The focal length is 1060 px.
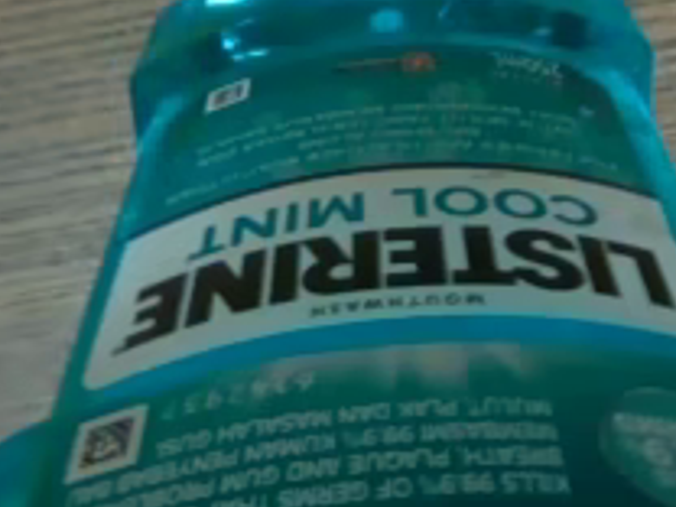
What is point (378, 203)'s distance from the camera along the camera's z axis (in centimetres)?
9.9

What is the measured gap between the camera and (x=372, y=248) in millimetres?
93

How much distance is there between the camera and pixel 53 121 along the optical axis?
18.9 centimetres

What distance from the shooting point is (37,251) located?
0.205m

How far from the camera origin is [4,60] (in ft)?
0.597

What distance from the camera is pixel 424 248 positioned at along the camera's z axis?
93mm

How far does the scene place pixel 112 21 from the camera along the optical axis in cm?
17.7

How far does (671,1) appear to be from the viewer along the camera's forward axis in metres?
0.173

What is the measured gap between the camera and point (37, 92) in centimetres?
18.6
